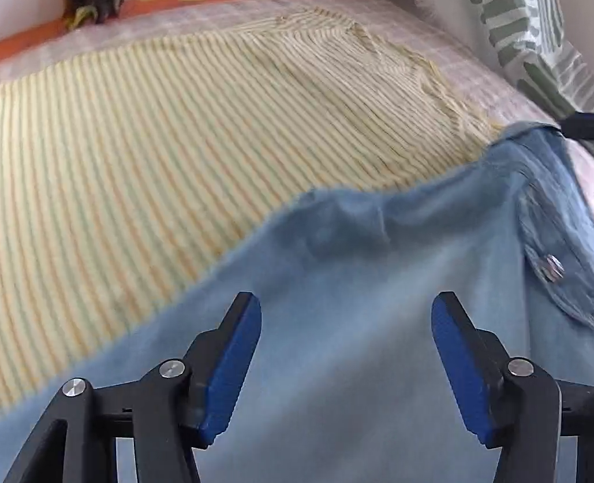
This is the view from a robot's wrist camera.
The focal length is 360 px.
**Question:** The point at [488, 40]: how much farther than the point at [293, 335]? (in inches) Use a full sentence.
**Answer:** Subtracting the depth of the point at [293, 335] from that of the point at [488, 40] gives 11.7 inches.

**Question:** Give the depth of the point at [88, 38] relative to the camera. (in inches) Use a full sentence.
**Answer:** In this image, the depth of the point at [88, 38] is roughly 11.6 inches.

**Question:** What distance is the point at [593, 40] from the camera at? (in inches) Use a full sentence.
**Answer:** The camera sees the point at [593, 40] at a depth of 29.5 inches.

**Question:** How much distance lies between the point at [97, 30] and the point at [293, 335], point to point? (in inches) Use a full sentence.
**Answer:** The direct distance between the point at [97, 30] and the point at [293, 335] works out to 15.5 inches.

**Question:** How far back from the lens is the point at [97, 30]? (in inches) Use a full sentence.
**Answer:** The point at [97, 30] lies at roughly 12.3 inches from the camera.

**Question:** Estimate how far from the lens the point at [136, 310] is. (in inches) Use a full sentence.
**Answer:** From the viewpoint of this photo, the point at [136, 310] is 7.3 inches away.

